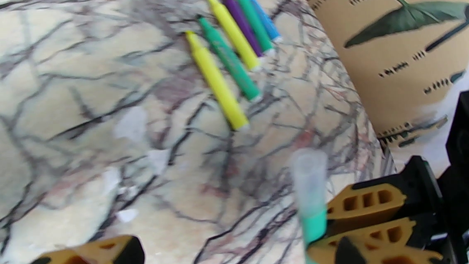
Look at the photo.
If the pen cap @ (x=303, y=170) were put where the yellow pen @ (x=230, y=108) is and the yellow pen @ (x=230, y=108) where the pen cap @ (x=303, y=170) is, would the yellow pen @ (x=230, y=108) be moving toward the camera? yes
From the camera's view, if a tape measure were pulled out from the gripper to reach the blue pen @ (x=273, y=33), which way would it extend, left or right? right
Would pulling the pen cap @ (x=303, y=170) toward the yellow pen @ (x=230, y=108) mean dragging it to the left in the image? yes
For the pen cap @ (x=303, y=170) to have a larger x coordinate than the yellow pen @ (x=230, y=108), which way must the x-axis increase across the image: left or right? right
